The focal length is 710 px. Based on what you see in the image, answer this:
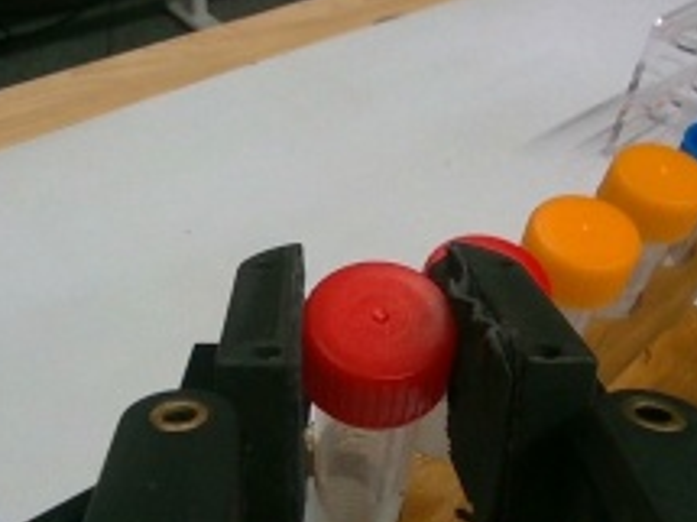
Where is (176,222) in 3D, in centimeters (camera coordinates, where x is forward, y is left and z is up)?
(32.2, 8.0, 1.8)

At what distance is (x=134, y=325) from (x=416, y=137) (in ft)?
0.633

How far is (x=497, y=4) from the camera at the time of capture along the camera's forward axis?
21.20 inches

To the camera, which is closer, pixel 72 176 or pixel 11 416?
pixel 11 416

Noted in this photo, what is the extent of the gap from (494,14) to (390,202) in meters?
0.249

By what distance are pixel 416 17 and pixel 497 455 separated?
1.553 ft

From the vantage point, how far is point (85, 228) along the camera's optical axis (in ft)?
1.030

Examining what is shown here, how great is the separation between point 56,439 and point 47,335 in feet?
0.162

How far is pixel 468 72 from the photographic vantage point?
45.3 centimetres

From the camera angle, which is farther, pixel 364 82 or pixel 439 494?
pixel 364 82

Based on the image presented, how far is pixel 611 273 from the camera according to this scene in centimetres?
12.9

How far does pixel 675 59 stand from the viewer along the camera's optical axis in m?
0.346

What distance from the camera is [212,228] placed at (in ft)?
1.054

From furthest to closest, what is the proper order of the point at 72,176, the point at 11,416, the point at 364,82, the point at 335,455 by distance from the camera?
1. the point at 364,82
2. the point at 72,176
3. the point at 11,416
4. the point at 335,455

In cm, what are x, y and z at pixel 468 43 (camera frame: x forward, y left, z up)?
(48.5, -8.0, 14.6)

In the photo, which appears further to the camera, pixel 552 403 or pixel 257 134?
pixel 257 134

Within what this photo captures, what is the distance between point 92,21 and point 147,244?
1.774 meters

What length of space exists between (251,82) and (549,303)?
1.199 feet

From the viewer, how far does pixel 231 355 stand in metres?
0.076

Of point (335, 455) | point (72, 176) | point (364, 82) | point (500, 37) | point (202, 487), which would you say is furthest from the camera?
point (500, 37)

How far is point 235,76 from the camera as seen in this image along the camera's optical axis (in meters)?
0.427

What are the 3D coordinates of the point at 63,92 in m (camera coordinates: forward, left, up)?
(0.439, 0.181, 0.107)

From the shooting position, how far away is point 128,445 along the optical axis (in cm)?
6.4
